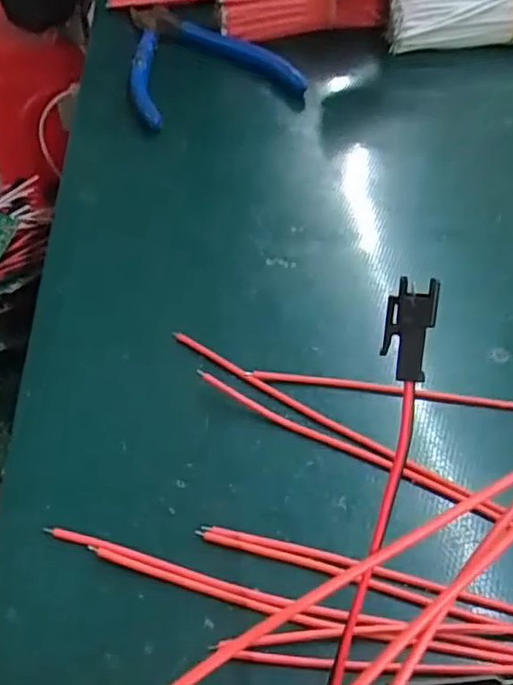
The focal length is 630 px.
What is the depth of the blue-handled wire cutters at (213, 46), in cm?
39.3
